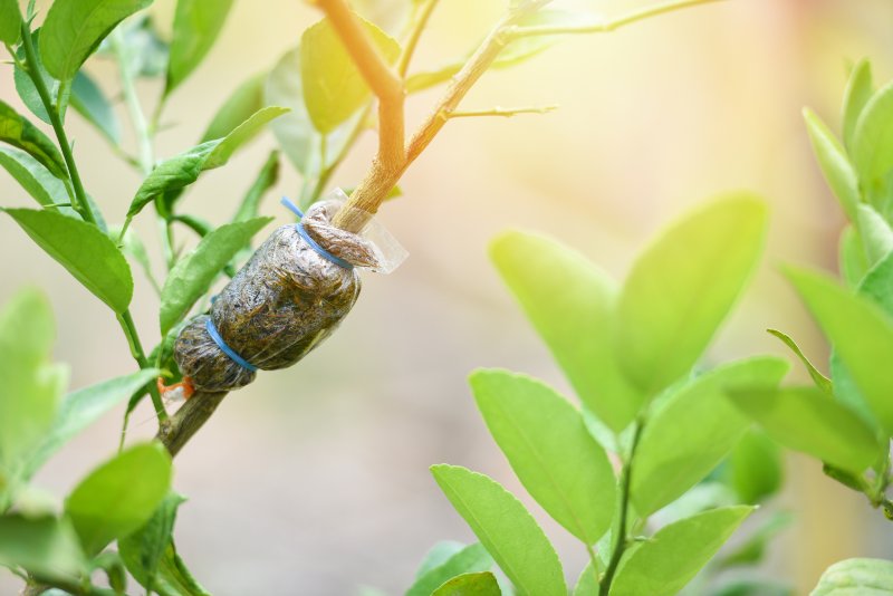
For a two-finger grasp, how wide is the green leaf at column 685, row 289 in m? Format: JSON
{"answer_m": 0.034}
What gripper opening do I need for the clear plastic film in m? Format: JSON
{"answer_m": 0.045}
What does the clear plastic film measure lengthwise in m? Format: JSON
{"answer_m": 0.105}
